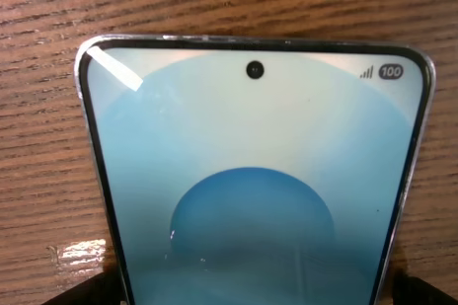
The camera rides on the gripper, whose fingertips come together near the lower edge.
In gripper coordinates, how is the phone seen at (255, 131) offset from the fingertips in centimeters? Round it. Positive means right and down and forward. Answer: (0, -5, 0)
